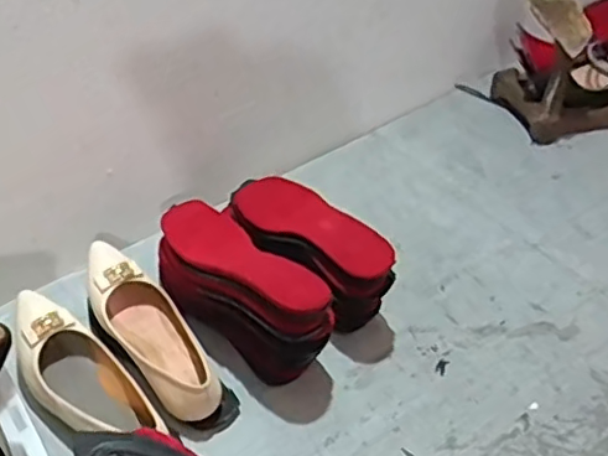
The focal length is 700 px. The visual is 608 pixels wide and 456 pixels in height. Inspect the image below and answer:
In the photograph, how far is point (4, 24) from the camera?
0.666 meters

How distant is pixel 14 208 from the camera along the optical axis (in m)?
0.768

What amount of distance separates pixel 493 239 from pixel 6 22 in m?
0.634

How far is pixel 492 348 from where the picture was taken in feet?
2.592

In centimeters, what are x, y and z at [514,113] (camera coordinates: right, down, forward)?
(33.0, -18.0, 116.4)

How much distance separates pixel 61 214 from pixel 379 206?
0.427 m

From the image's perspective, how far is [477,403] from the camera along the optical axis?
73.4cm

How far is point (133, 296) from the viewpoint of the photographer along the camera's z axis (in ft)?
2.608

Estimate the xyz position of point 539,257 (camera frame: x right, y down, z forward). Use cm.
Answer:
(29.1, 3.8, 91.1)

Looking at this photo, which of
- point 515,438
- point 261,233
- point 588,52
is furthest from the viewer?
point 588,52

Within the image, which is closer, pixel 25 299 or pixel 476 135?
pixel 25 299

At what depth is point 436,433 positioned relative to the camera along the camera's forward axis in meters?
0.706

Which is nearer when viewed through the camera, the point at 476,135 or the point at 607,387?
the point at 607,387

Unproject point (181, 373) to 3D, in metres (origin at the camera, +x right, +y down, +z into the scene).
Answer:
(-0.132, 0.155, 0.733)

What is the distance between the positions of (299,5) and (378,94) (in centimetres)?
21.1

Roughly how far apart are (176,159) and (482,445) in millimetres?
504

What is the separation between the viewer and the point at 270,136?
0.983 metres

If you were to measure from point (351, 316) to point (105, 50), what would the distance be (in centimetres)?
39.9

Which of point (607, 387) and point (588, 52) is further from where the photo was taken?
point (588, 52)

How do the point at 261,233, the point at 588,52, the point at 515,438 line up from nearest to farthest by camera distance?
the point at 515,438
the point at 261,233
the point at 588,52

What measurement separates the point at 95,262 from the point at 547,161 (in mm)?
665

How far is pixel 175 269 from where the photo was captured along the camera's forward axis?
78.0cm

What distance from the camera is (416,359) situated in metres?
0.781
